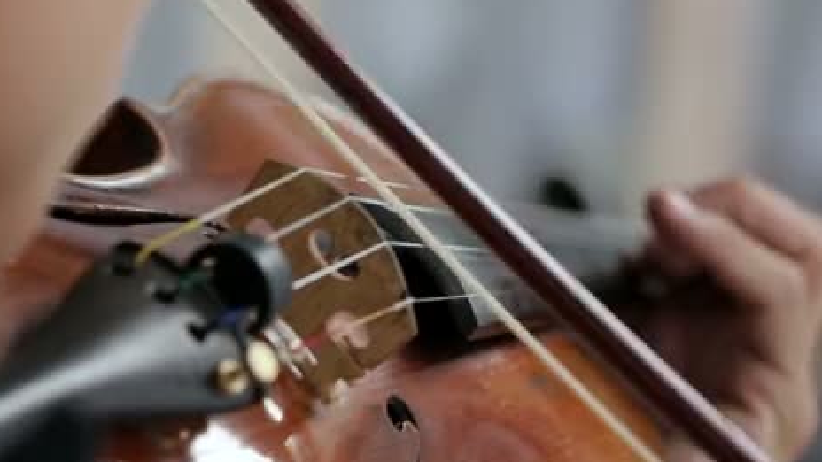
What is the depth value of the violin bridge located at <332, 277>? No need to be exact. Close to 41 cm.
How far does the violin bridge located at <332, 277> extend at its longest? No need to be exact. Somewhere around 4 cm.
